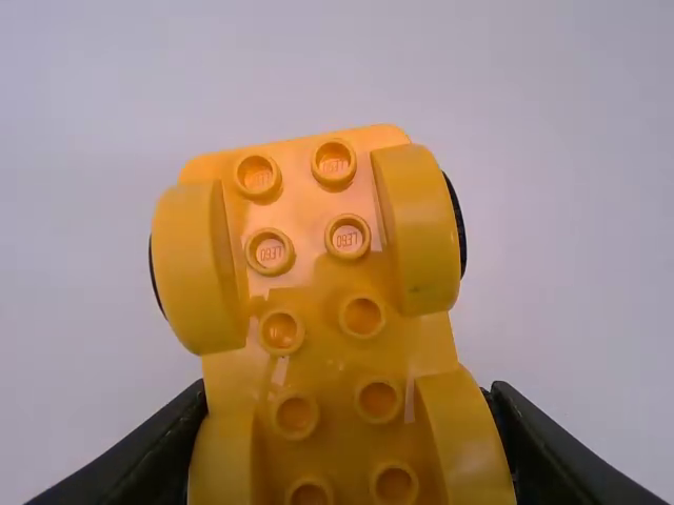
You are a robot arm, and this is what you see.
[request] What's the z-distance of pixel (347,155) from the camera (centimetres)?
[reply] Approximately 8.1 centimetres.
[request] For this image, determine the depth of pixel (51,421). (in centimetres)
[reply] Approximately 17.6 centimetres.
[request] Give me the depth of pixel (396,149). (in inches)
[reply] Approximately 3.1 inches.
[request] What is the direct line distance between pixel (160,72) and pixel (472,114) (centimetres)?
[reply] Approximately 14.9 centimetres.
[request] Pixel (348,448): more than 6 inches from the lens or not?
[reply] No.
